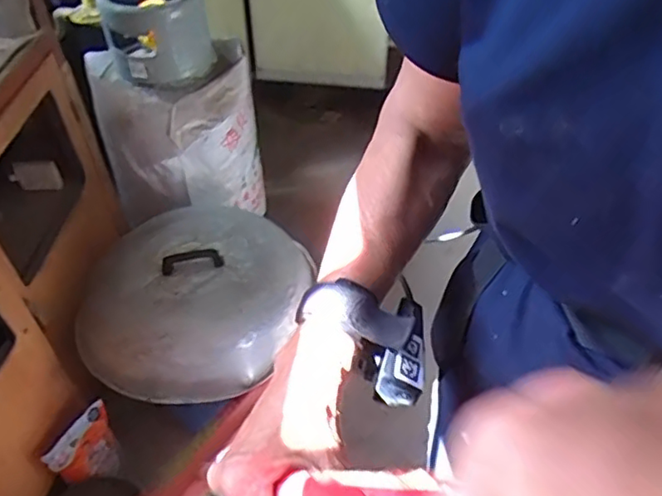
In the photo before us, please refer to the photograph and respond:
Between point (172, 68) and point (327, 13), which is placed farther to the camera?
point (327, 13)

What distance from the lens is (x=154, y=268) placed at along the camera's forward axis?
3.475 feet

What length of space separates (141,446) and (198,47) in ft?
2.577

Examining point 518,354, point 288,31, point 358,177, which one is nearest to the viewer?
point 518,354

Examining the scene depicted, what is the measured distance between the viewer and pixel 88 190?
1.131 metres

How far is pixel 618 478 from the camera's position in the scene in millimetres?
68

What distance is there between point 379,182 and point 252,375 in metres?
0.619

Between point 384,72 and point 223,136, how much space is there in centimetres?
86.1

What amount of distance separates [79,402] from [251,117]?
25.07 inches

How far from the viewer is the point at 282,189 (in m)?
1.703

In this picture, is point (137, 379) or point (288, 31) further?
point (288, 31)

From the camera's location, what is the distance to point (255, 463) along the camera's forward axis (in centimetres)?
31.9

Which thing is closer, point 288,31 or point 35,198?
point 35,198

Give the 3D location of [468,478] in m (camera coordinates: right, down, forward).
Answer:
(0.024, 0.040, 0.104)

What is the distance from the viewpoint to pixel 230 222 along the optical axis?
110.8 centimetres

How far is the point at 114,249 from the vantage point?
1.097 metres

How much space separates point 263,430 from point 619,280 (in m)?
0.200

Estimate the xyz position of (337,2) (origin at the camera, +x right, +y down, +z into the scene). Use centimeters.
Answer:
(1.9, -68.9, 169.7)

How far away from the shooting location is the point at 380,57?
1.824m

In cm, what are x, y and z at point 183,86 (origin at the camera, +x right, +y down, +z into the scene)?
(-27.8, -30.4, 114.2)

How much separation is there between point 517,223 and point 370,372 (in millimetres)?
164

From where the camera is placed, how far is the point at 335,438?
0.340 meters

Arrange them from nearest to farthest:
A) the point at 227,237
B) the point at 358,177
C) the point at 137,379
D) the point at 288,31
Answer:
the point at 358,177
the point at 137,379
the point at 227,237
the point at 288,31
